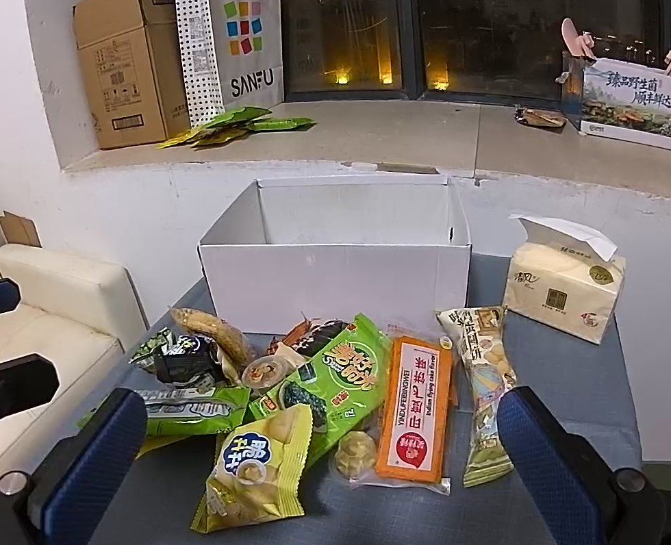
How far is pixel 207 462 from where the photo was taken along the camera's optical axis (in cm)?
34.0

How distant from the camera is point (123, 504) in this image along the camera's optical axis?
0.971 ft

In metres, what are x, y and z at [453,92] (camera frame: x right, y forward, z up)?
(0.310, 0.994, 0.466)

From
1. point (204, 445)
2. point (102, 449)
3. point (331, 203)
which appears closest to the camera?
point (102, 449)

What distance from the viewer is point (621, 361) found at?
38.9cm

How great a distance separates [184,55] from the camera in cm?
84.1

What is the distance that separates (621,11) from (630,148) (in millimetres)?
439

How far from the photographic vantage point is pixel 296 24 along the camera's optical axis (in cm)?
103.3

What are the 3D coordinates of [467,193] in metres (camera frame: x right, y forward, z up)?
(0.186, 0.566, 0.111)

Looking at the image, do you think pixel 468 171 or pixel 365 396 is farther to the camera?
pixel 468 171

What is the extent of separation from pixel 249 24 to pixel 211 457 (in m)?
0.978

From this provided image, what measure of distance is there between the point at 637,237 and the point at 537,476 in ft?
1.868

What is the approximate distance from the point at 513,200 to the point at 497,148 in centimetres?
13.5

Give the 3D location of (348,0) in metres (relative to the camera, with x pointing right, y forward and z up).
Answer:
(0.041, 0.953, 0.723)

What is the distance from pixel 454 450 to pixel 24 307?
126.5 cm

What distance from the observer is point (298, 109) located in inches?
40.31

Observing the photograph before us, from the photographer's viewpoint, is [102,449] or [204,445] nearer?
[102,449]

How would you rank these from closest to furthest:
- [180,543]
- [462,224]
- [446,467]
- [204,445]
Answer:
1. [180,543]
2. [446,467]
3. [204,445]
4. [462,224]

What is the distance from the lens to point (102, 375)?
87.6cm

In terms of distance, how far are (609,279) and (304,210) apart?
0.423m

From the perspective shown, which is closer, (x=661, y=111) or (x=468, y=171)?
(x=468, y=171)

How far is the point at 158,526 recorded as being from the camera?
28.1 centimetres

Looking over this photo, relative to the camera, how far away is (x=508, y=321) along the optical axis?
18.45 inches
